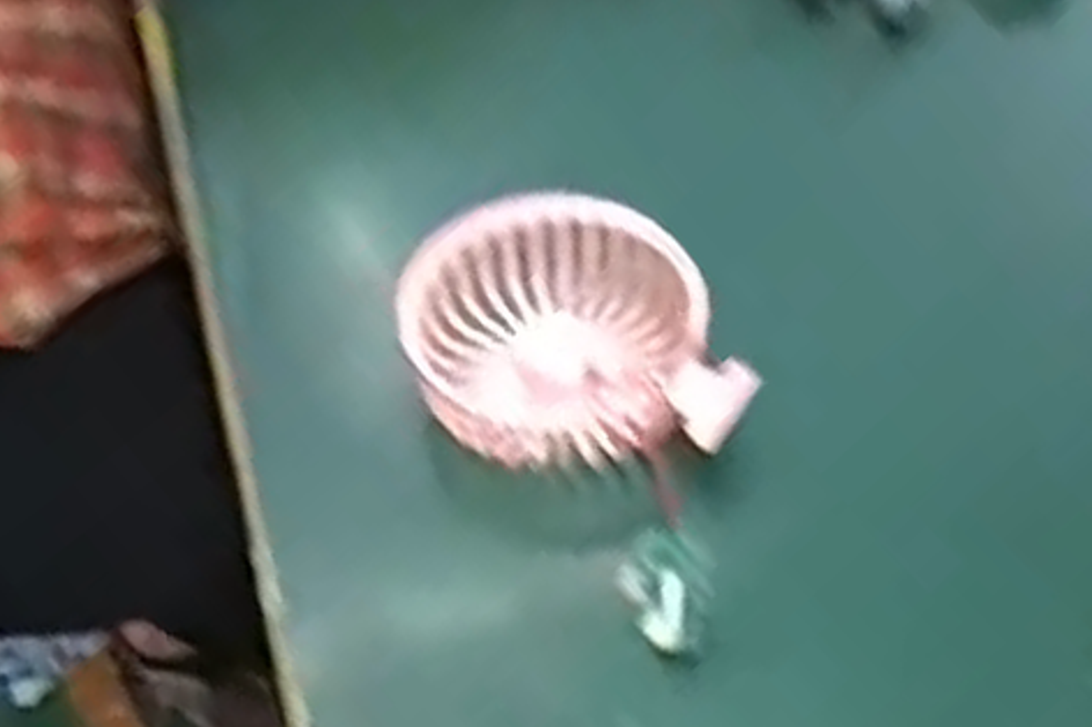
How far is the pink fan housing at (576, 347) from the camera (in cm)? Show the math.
Endpoints: (411, 374), (759, 376)
True size ~ 10.6 cm
Apparent size = sqrt((759 - 411)**2 + (376 - 374)**2) = 348 px
Focal length ~ 1650 px
Depth = focal length * true size / apparent size = 1650 * 10.6 / 348 = 50.3 cm
